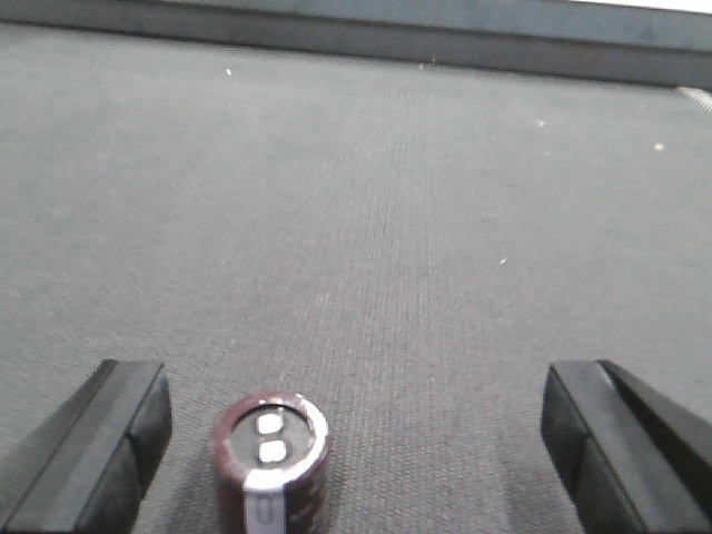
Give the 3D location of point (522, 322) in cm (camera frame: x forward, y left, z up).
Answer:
(24.2, -7.4, -3.2)

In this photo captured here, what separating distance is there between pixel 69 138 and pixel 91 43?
216mm

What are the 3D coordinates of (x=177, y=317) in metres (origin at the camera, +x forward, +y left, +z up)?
(0.220, 0.071, -0.027)

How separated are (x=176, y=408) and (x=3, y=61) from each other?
40.7 centimetres

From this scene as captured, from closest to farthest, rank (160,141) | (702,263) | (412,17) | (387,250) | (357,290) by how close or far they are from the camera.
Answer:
(357,290), (387,250), (702,263), (160,141), (412,17)

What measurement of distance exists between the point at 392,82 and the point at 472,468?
1.361ft

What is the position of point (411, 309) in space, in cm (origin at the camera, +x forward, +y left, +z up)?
(24.0, -2.5, -2.6)

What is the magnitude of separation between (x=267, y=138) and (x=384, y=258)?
15.7 cm

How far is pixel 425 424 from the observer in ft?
0.615

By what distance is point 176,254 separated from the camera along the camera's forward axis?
10.08 inches

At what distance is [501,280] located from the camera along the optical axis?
267 millimetres

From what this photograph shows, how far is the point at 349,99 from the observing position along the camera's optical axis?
1.545 ft

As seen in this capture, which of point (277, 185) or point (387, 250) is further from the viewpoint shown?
point (277, 185)

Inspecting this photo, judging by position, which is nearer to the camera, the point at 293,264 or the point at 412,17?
the point at 293,264

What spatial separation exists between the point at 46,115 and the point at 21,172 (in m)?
0.087

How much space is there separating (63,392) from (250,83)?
13.73 inches

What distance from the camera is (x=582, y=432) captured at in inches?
3.58

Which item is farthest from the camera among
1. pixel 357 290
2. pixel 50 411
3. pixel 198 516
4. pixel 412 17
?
pixel 412 17

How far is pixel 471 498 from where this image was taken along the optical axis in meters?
0.166

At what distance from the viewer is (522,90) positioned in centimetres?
54.9

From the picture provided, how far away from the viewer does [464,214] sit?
31.9 centimetres

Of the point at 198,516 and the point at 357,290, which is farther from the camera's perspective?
the point at 357,290

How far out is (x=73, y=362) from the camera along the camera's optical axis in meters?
0.195
